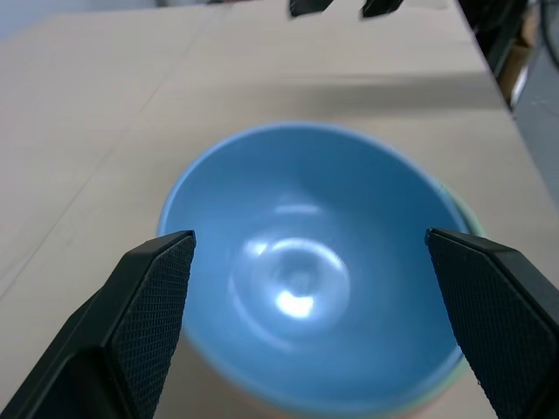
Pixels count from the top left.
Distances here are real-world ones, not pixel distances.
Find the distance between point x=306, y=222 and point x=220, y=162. approx. 6.3 cm
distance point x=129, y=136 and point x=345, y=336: approx. 32.6 cm
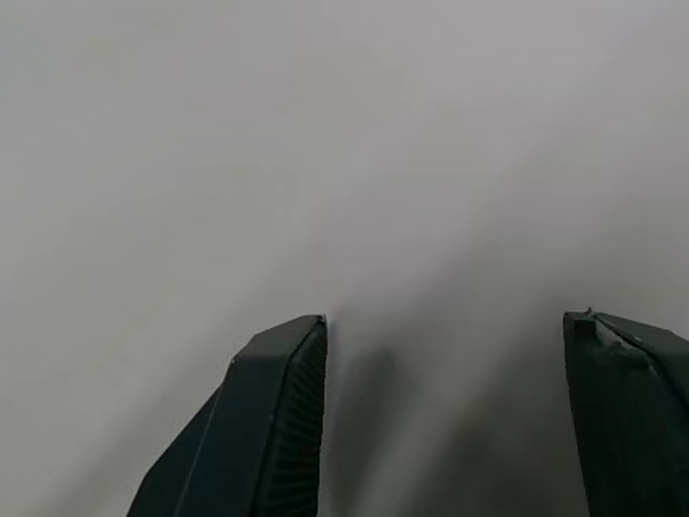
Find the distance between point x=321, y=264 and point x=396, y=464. approx. 3.9 cm
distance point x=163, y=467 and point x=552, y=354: approx. 6.5 cm
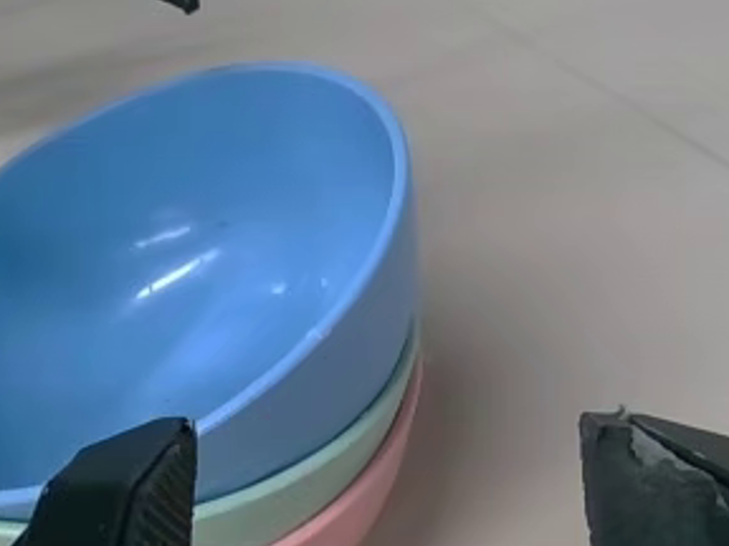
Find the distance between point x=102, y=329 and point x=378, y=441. approx. 10.4 cm
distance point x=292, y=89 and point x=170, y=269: approx. 6.3 cm
